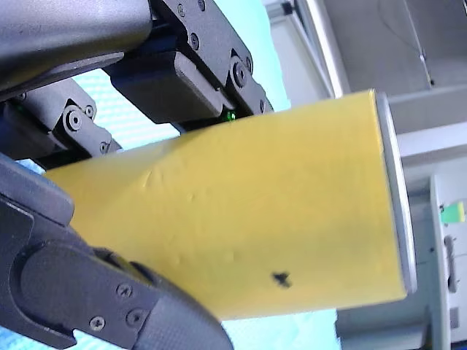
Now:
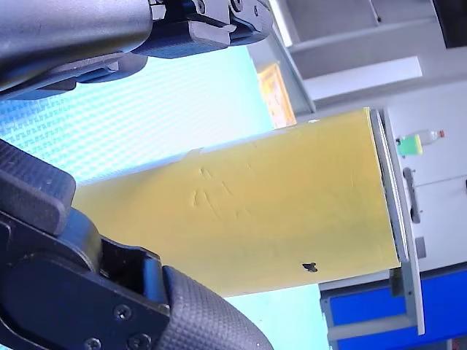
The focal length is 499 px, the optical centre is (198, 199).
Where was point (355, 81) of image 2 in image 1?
[404, 146]
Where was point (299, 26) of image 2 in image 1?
[352, 87]
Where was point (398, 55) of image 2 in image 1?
[448, 121]
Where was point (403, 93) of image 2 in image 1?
[450, 160]
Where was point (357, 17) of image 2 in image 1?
[409, 79]
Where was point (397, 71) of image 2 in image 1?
[445, 137]
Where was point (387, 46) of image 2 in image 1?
[437, 111]
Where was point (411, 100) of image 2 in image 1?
[457, 167]
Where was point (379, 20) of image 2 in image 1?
[432, 83]
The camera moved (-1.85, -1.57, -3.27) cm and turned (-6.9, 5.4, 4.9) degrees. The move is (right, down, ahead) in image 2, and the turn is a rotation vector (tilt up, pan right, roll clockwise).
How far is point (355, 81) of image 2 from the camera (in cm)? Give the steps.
Same point in image 1: (404, 146)
Lens distortion: too large to triangulate
Estimated depth: about 226.0 cm
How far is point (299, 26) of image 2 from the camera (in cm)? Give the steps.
Same point in image 1: (352, 87)
Lens distortion: too large to triangulate
Estimated depth: about 220.6 cm
